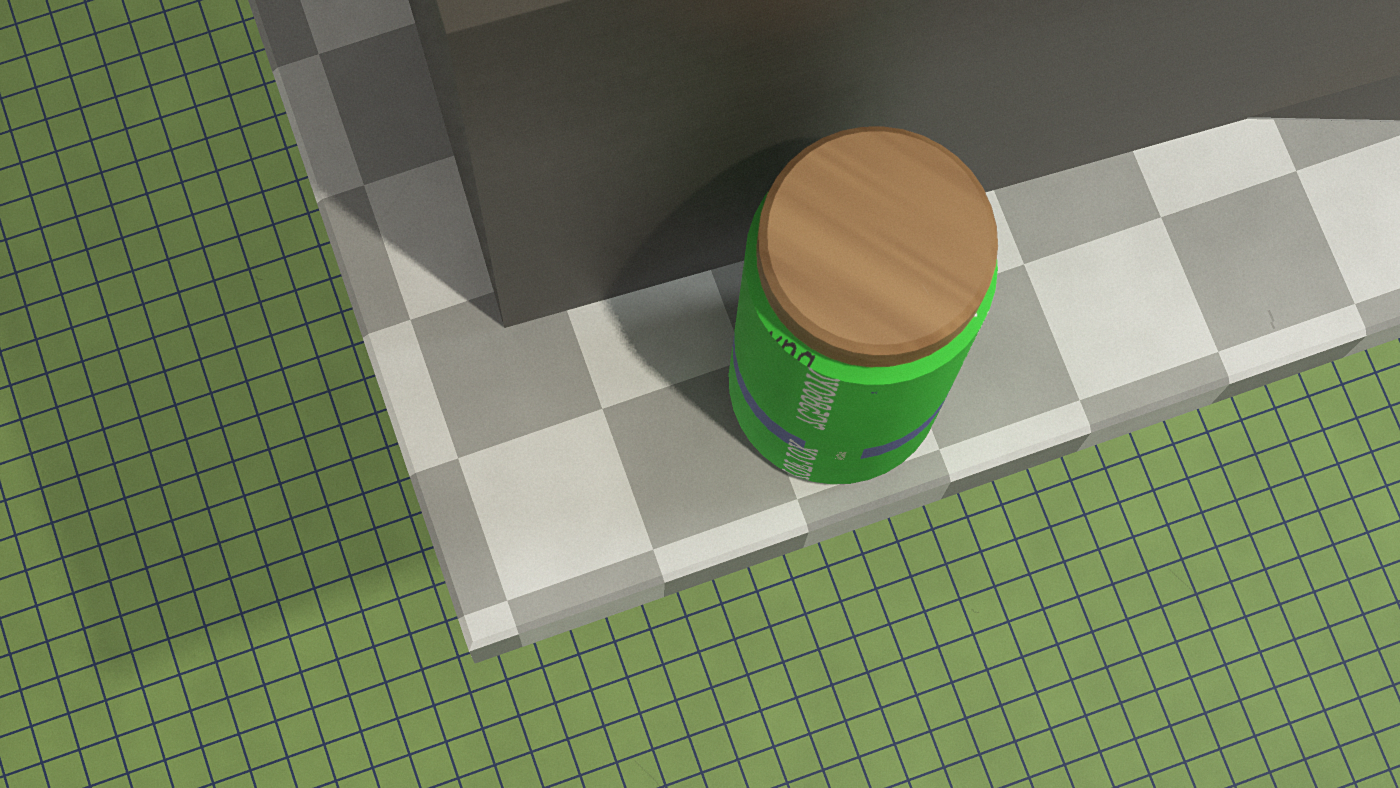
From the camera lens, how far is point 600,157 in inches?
23.55

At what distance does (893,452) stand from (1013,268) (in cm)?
8.2

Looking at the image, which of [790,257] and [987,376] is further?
[987,376]

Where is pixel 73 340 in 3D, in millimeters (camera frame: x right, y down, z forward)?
(-430, -37, 1679)

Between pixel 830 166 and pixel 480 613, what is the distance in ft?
0.611

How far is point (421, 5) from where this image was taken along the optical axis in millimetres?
619

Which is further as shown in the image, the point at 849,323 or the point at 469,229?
the point at 469,229

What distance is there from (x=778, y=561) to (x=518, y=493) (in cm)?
96.1

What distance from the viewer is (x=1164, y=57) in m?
0.655

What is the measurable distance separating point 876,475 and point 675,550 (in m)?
0.061

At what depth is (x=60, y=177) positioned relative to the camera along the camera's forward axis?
67.26 inches

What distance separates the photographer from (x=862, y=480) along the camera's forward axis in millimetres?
697

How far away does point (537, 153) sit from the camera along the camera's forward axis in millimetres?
582

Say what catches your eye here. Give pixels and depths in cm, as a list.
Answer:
- jar (859, 302): 57.2 cm

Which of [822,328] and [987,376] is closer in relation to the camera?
[822,328]

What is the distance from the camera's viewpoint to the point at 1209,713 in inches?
64.34

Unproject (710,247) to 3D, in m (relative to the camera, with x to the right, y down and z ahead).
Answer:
(0.003, -0.042, 0.697)

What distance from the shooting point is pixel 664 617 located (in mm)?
1642
